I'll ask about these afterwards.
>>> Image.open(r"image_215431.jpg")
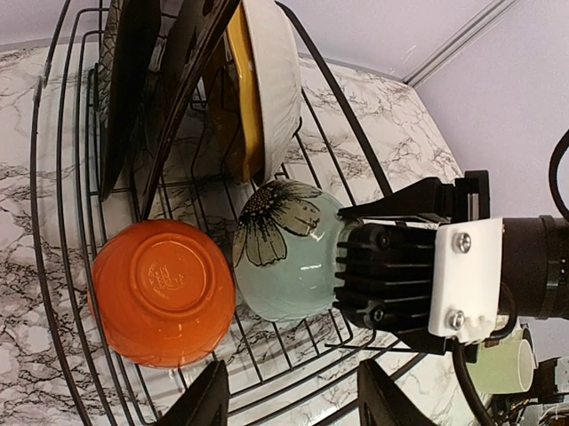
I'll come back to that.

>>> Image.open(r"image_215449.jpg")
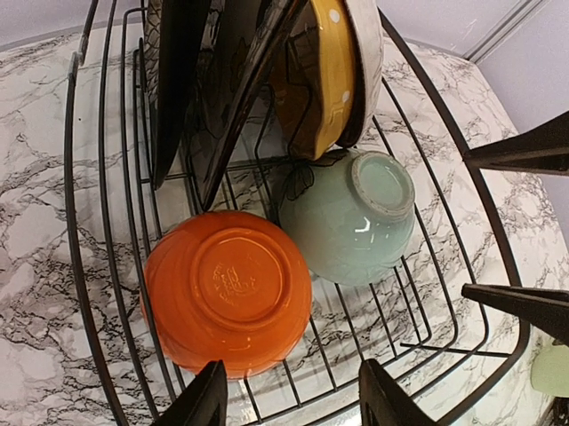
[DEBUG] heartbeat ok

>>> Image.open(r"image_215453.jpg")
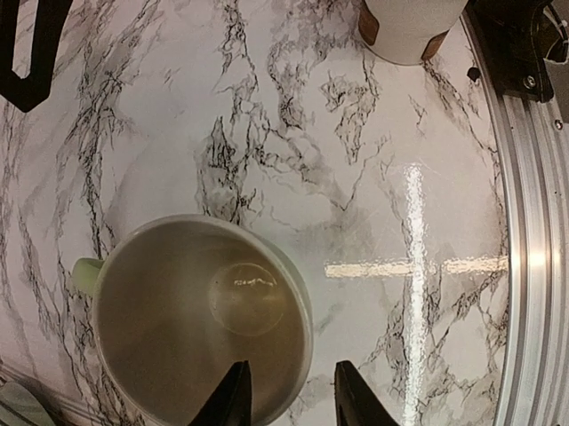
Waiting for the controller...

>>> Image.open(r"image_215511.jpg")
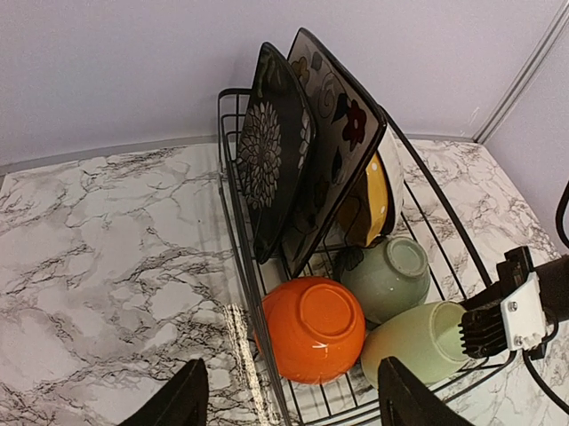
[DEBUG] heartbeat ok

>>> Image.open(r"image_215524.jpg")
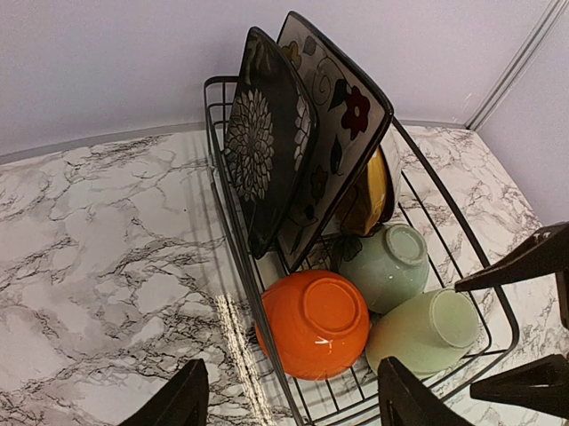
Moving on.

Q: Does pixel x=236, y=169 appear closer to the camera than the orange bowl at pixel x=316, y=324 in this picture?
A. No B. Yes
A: A
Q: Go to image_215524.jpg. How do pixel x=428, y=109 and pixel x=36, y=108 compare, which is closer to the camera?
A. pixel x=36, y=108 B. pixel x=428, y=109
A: A
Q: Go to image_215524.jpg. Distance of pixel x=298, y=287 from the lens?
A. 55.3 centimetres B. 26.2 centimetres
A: B
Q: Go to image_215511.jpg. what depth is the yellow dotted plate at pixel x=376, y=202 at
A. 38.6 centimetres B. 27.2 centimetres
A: B
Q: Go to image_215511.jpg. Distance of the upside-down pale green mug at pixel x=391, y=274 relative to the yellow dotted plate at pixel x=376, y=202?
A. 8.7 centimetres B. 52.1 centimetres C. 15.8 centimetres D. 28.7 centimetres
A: A
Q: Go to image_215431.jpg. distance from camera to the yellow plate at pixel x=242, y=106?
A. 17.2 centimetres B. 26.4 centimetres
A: A
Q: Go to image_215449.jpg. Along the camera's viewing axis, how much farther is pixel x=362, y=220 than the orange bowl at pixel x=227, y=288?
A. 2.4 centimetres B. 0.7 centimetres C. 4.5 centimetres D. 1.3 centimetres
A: C
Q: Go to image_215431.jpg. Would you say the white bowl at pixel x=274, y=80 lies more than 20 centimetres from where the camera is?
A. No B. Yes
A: A
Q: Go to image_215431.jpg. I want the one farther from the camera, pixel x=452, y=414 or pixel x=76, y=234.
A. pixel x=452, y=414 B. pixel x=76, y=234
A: A
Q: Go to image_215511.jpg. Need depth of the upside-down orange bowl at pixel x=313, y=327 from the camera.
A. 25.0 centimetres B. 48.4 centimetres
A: A
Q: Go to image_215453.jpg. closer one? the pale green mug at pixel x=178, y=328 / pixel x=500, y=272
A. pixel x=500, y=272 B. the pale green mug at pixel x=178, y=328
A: B
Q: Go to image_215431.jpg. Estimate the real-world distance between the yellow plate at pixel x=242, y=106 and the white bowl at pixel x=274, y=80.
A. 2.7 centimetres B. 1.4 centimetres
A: A
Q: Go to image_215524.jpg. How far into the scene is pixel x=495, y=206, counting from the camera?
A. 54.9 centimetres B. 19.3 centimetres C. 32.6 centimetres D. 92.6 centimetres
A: A
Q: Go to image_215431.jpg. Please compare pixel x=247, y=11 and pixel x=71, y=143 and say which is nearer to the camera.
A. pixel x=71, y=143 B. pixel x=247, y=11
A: B
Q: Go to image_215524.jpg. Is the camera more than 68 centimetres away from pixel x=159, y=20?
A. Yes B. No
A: B
